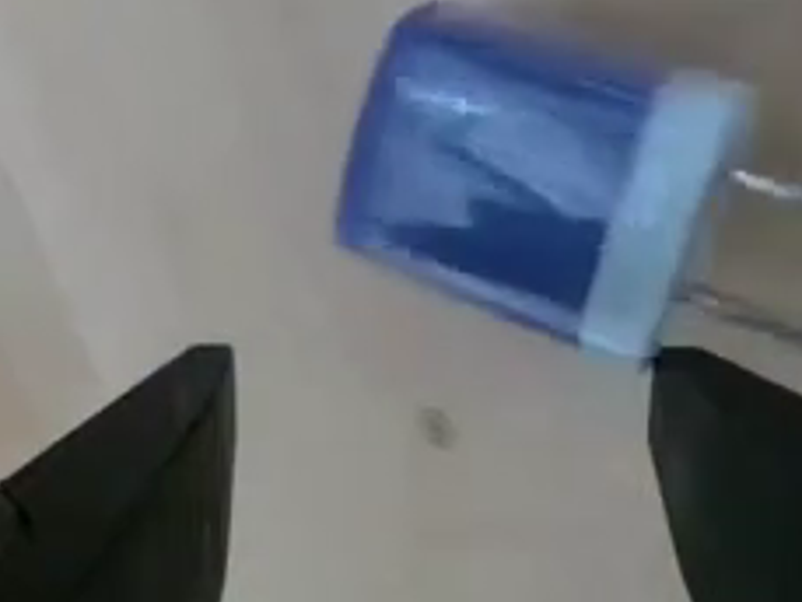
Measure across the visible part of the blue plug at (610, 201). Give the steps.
Physical size: about 2.7 cm
Endpoints: (572, 346), (647, 61)
Apparent size = sqrt((647 - 572)^2 + (346 - 61)^2) = 295 px
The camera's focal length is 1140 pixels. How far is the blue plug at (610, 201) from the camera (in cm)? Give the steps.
Depth = focal length * physical size / apparent size = 1140 * 2.7 / 295 = 10.4 cm
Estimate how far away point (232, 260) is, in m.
0.161
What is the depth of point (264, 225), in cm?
15.6
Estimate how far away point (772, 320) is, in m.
0.126
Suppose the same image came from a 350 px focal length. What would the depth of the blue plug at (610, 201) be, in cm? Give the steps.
Depth = focal length * physical size / apparent size = 350 * 2.7 / 295 = 3.2 cm
